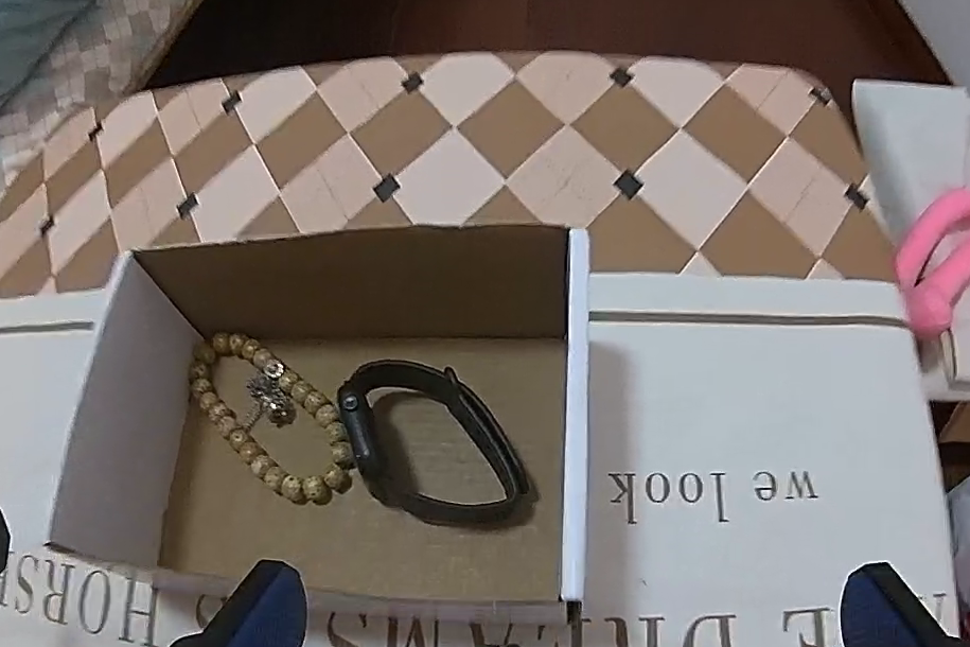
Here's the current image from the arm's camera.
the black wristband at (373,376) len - 0.073 m
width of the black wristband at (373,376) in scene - 0.052 m
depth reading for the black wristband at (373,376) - 0.238 m
